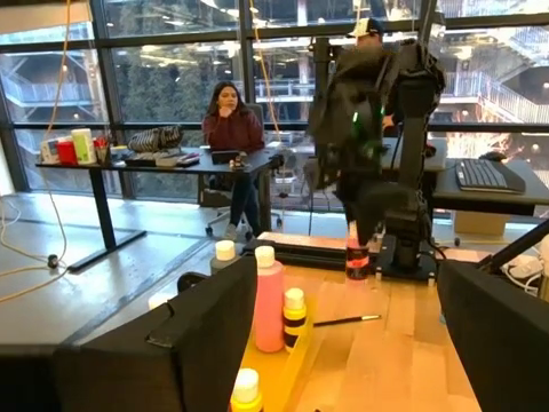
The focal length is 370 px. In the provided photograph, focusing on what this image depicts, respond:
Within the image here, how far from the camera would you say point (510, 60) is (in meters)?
2.864

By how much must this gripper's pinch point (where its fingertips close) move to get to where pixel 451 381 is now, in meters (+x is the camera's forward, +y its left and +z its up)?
(0.373, -0.221, -0.222)

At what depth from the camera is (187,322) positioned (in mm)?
68

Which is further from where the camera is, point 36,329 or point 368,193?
point 36,329

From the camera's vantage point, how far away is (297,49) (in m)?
3.398

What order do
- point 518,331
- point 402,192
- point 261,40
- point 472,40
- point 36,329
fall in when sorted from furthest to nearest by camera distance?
point 261,40
point 472,40
point 36,329
point 402,192
point 518,331

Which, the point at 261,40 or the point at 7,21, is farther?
the point at 7,21

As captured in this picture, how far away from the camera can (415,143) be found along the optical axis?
2.245 ft

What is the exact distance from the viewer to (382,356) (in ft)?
1.778

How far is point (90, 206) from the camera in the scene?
164.43 inches

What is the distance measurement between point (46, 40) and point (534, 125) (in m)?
4.839

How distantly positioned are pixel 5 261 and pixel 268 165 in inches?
86.93

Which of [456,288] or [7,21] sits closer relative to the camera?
[456,288]

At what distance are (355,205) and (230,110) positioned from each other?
2232mm

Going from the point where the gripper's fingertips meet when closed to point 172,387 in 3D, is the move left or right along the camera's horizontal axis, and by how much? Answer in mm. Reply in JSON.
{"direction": "left", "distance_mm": 37}

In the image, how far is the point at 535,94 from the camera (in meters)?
2.874

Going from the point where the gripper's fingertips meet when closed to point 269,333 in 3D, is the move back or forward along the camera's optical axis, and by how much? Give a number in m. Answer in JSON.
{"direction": "forward", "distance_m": 0.454}

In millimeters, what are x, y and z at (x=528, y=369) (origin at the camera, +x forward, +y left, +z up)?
(63, -47, -30)

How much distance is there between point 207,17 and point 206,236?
79.89 inches

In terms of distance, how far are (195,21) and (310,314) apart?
143.41 inches

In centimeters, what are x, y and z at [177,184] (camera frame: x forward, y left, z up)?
(406.1, 101.4, 22.3)

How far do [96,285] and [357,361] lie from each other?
2448 mm

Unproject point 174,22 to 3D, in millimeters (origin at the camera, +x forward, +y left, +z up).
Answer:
(3632, 941, 1745)

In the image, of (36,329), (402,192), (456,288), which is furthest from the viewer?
(36,329)

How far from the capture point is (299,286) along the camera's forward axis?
0.757 metres

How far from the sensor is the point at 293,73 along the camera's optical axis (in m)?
3.468

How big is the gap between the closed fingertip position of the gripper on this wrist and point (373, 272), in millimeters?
715
